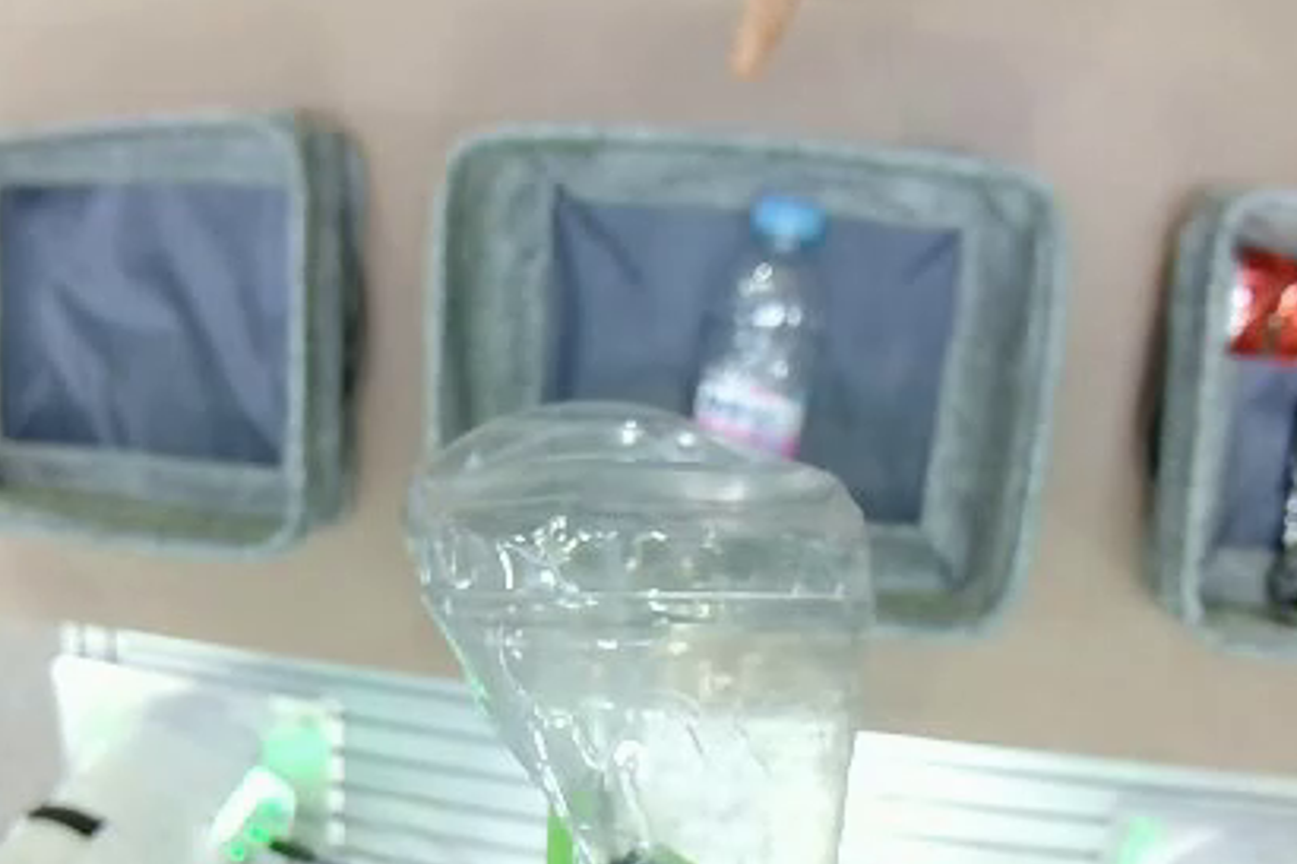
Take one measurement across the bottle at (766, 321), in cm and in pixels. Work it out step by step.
Physical span ≈ 4.6 cm
Edge pixels: (726, 311), (818, 334)
Span in pixels = √((818 − 726)² + (334 − 311)²) = 95 px
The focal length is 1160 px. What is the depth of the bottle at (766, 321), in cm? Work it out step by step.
Distance = focal length × physical span ÷ span in pixels = 1160 × 4.6 ÷ 95 = 56.2 cm
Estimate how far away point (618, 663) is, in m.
0.120
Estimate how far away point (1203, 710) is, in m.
0.598
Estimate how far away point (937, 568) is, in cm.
58.9
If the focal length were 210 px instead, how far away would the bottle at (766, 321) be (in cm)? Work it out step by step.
Distance = focal length × physical span ÷ span in pixels = 210 × 4.6 ÷ 95 = 10.2 cm
